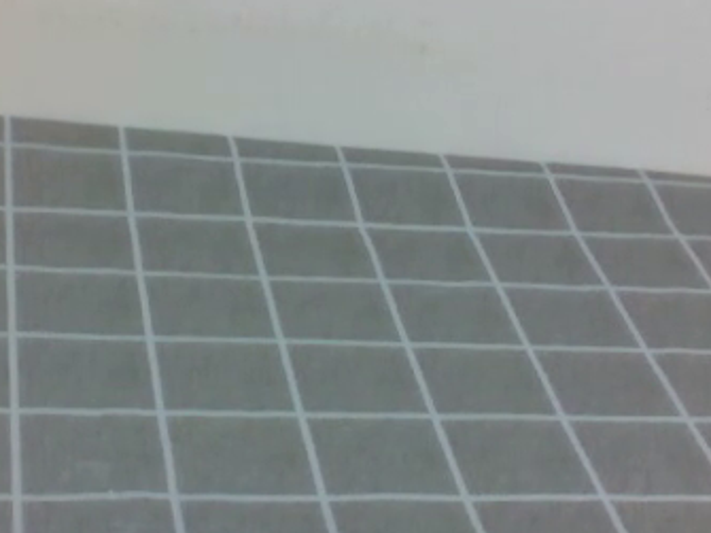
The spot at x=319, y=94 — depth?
Looks like 22.8 inches.
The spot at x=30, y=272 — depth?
Looks like 18.7 inches.
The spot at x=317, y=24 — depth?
Looks like 22.0 inches.
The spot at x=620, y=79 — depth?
Looks like 23.7 inches.
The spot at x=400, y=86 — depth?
Looks like 23.0 inches.
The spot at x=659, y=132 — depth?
Looks like 24.5 inches.
